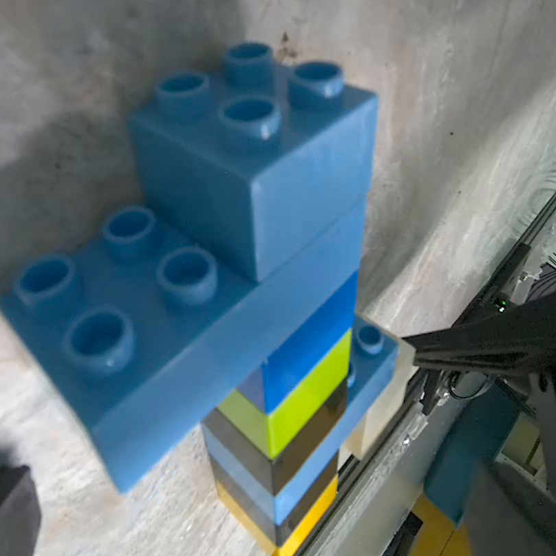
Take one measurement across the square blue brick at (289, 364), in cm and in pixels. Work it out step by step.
Actual size ≈ 3.2 cm
Edges: (252, 402), (356, 298)
Size in the image = √((356 − 252)² + (402 − 298)²) = 147 px
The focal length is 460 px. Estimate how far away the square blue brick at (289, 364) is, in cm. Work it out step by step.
Depth = focal length × actual size ÷ size in the image = 460 × 3.2 ÷ 147 = 10.0 cm
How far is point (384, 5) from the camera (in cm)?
12.7
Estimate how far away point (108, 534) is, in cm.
13.1
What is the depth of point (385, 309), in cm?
23.5
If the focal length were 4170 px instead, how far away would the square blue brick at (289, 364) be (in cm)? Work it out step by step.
Depth = focal length × actual size ÷ size in the image = 4170 × 3.2 ÷ 147 = 90.8 cm
